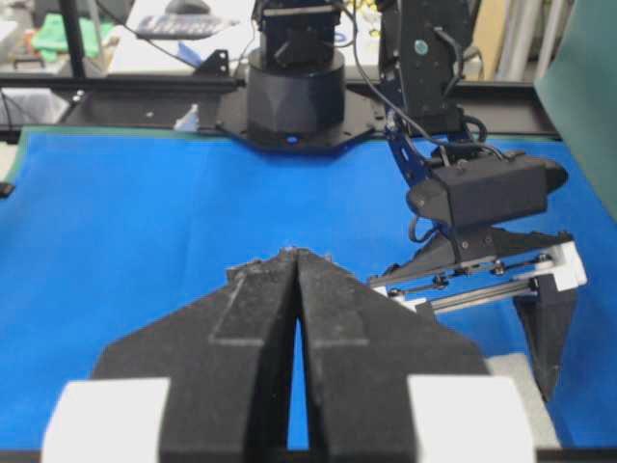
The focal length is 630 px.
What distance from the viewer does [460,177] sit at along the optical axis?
38.5cm

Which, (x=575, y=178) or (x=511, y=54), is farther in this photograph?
(x=511, y=54)

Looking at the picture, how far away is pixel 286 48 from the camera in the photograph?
746 mm

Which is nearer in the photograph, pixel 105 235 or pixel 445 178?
pixel 445 178

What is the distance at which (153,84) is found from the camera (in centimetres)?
90.7

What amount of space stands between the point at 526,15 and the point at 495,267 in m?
2.759

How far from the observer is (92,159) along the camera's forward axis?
2.435 feet

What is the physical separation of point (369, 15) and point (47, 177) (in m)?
0.779

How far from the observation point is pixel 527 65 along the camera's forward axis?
120.89 inches

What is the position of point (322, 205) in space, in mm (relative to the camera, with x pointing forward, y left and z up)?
(683, -20, 38)

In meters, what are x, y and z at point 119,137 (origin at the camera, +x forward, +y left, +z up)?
(0.791, 0.234, 0.130)

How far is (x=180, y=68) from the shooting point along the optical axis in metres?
1.000

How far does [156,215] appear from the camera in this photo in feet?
2.149

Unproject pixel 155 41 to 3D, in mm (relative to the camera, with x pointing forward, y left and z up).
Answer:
(1108, 263, 351)

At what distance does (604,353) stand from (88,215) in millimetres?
505

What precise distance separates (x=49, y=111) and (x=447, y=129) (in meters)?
0.630

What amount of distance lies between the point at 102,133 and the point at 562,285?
60.2 cm

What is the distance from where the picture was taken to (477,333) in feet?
1.744

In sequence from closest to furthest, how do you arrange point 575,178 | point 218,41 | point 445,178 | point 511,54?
point 445,178 → point 575,178 → point 218,41 → point 511,54

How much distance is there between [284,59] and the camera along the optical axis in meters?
0.754

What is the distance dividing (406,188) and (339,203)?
86 mm

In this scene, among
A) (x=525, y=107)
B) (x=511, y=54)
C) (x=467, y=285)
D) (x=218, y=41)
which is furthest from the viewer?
(x=511, y=54)

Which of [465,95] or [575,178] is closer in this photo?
[575,178]
